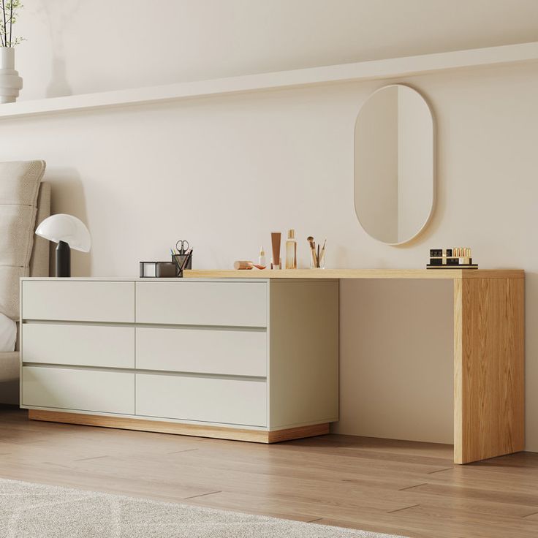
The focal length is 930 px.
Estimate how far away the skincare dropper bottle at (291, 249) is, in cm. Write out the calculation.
Endpoints: (291, 229), (291, 269)
Real size ≈ 18.3 cm
Apparent size = 269 − 229 = 40 px
Distance from the camera = focal length × real size ÷ apparent size = 930 × 18.3 ÷ 40 = 425.5 cm
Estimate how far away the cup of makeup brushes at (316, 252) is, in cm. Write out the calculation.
Endpoints: (313, 236), (313, 268)
Real size ≈ 14.2 cm
Apparent size = 268 − 236 = 32 px
Distance from the camera = focal length × real size ÷ apparent size = 930 × 14.2 ÷ 32 = 412.7 cm
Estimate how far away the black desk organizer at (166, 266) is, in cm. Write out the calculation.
Endpoints: (139, 267), (191, 265)
Real size ≈ 24.8 cm
Apparent size = √((191 − 139)² + (267 − 265)²) = 52 px
Distance from the camera = focal length × real size ÷ apparent size = 930 × 24.8 ÷ 52 = 443.5 cm
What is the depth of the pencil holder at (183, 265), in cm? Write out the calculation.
Endpoints: (181, 253), (181, 277)
Real size ≈ 11.2 cm
Apparent size = 277 − 253 = 24 px
Distance from the camera = focal length × real size ÷ apparent size = 930 × 11.2 ÷ 24 = 434.0 cm
